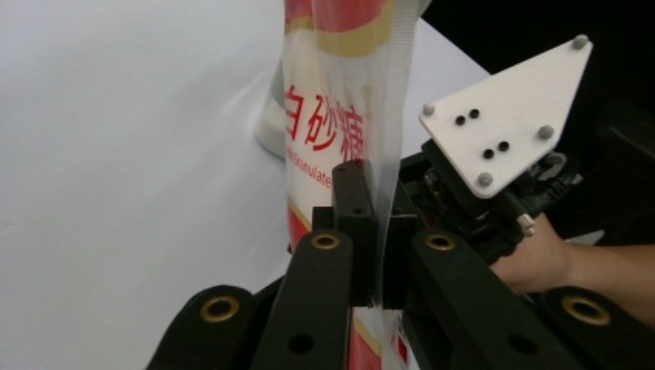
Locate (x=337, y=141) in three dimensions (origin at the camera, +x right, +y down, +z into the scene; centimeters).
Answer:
(0.4, -2.0, 14.9)

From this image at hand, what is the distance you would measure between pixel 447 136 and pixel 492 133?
0.73 inches

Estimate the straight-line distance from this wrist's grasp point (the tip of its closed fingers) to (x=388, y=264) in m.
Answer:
0.034

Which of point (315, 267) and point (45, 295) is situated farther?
point (45, 295)

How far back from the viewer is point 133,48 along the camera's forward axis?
1.001 ft

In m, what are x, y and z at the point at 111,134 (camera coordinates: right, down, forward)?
(-0.173, -0.041, 0.268)

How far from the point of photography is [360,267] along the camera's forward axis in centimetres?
8.5

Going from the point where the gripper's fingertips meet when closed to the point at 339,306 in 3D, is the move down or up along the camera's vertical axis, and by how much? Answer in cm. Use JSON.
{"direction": "down", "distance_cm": 1.9}

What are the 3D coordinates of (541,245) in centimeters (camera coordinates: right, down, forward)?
(13.5, 3.8, 21.0)

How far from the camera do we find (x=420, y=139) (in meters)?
0.393

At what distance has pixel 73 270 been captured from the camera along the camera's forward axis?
0.222 meters

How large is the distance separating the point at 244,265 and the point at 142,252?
0.074m

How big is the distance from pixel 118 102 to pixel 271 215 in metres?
0.160

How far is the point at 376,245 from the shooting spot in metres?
0.085

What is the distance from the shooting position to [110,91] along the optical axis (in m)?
0.281

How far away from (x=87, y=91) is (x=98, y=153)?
5.8 centimetres

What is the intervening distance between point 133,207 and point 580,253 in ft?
1.068

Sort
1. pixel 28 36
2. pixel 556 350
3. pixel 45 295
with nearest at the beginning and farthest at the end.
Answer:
pixel 556 350, pixel 45 295, pixel 28 36

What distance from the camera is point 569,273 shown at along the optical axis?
0.225m

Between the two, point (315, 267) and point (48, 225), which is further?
point (48, 225)

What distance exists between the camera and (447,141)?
0.493 ft

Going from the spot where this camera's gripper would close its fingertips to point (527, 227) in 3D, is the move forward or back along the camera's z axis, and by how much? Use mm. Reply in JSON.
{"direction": "forward", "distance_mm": 35}

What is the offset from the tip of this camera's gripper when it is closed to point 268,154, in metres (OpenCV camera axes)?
(-0.065, -0.030, 0.201)

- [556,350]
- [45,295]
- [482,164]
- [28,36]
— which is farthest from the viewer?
[28,36]

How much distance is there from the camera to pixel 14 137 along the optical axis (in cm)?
24.1

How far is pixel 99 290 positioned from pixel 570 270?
31.8 cm

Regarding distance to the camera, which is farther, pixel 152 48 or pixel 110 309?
pixel 152 48
